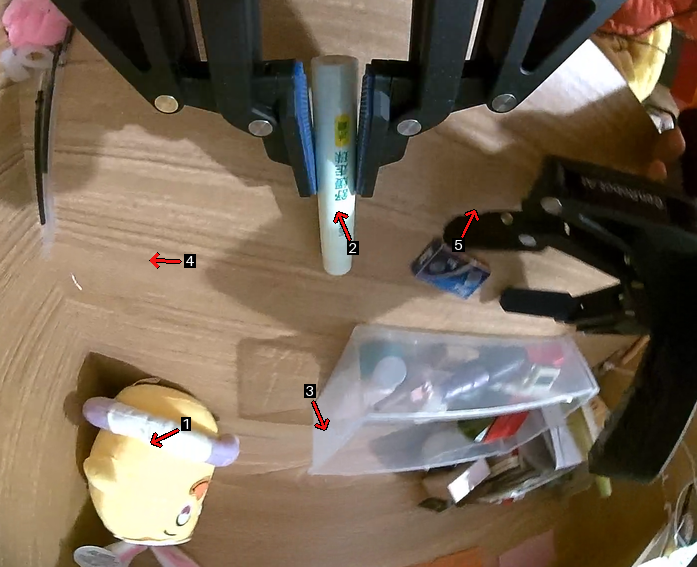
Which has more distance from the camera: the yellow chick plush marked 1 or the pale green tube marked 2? The yellow chick plush.
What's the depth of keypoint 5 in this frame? Approximately 16 cm.
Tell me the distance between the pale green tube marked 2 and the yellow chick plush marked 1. Approximately 22 cm.
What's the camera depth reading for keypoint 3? Approximately 24 cm.
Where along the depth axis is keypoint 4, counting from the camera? Approximately 16 cm.
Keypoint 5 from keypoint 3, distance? Approximately 20 cm.
